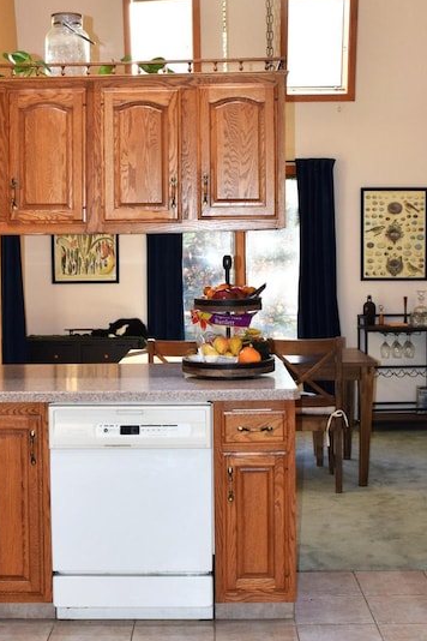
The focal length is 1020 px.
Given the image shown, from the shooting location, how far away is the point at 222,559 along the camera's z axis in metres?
4.02

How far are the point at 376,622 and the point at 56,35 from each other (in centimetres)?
281

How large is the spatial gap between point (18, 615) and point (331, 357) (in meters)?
3.09

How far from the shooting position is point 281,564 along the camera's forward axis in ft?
13.2

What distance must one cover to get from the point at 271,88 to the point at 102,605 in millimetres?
2226

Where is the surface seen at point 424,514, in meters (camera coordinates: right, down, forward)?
(1.18, 1.08, 5.76)

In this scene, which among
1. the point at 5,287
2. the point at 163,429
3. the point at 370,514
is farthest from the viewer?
the point at 5,287

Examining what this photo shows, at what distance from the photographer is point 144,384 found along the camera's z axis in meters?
4.16

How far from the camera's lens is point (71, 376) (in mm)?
4410

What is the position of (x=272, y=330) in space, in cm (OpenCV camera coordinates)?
(50, 9, 863)

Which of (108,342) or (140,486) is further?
(108,342)

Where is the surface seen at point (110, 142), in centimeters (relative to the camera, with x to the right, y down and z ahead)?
(-44, -76, 431)

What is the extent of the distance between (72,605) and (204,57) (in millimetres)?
5335

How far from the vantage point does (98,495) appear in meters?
4.00

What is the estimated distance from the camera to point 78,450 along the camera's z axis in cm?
398

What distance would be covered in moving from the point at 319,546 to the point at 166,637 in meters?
1.43

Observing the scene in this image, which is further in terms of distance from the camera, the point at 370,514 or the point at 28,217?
the point at 370,514

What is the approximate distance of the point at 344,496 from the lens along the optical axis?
6.20 m

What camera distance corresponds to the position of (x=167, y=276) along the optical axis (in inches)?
330

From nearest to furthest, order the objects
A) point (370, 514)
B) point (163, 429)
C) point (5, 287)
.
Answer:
1. point (163, 429)
2. point (370, 514)
3. point (5, 287)

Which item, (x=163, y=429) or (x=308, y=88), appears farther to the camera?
(x=308, y=88)

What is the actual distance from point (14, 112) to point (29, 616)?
2.10 meters

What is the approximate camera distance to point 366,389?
254 inches
